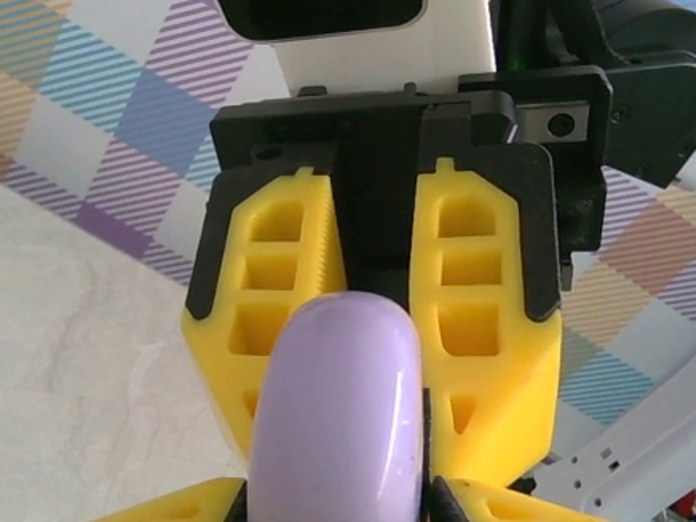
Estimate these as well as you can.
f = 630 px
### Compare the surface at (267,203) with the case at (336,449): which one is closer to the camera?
the case at (336,449)

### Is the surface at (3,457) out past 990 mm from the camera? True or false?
false

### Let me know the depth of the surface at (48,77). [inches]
around 26.0 in

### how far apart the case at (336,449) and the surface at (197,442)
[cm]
around 48.1 cm

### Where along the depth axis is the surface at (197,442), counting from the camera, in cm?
around 51.6 cm

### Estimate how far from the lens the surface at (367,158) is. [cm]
around 14.9 cm

